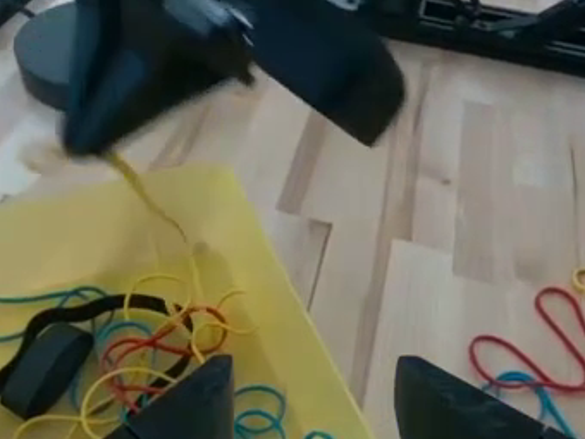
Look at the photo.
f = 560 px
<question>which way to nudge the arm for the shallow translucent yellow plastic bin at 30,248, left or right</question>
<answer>left</answer>
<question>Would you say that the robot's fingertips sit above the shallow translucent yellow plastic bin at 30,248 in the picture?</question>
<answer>no</answer>
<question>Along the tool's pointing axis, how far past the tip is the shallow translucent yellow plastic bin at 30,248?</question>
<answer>0.221 m</answer>
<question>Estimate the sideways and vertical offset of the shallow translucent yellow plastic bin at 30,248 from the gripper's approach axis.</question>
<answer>left by 0.152 m, then down by 0.039 m</answer>
